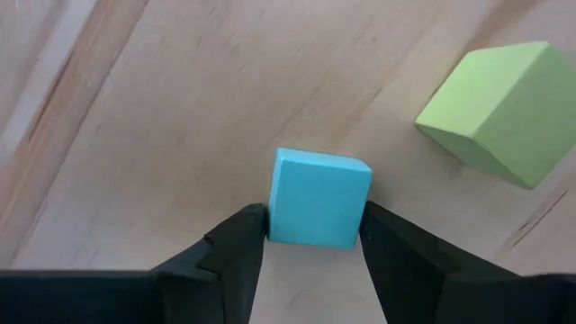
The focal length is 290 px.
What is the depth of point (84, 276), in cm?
3.4
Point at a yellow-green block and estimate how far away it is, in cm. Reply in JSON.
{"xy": [499, 113], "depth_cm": 7.3}
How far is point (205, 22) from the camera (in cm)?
9.0
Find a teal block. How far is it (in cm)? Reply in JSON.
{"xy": [320, 181], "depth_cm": 9.0}
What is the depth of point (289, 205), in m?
0.091
